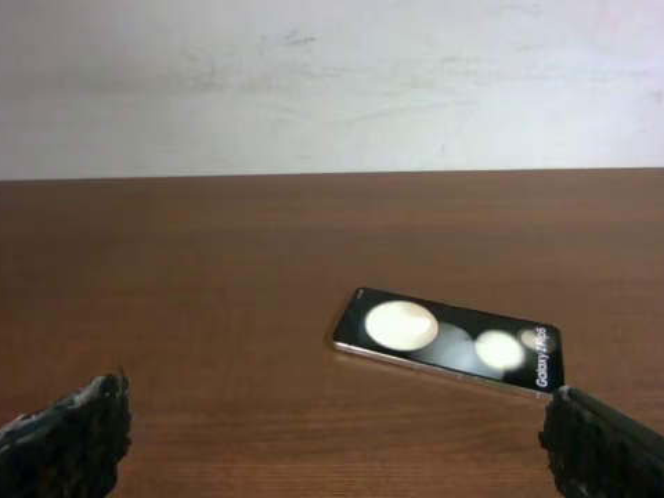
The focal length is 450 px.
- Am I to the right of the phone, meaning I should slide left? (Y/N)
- N.
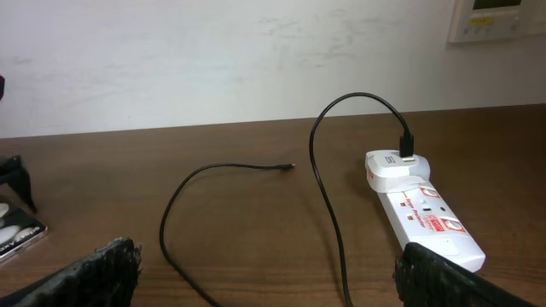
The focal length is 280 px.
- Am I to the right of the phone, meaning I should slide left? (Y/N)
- Y.
